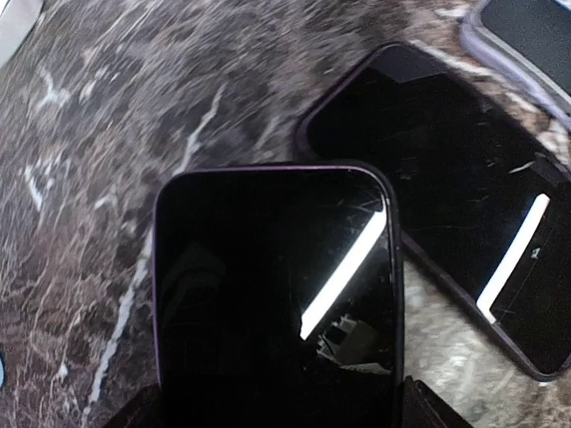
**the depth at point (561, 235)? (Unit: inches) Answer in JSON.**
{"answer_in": 4.1}

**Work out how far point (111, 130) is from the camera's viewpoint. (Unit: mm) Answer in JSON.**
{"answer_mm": 170}

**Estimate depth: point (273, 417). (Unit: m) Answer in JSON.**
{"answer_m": 0.083}

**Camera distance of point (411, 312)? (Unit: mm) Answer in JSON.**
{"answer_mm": 121}

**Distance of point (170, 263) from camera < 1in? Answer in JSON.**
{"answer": false}

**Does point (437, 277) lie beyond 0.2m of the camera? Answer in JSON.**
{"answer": false}

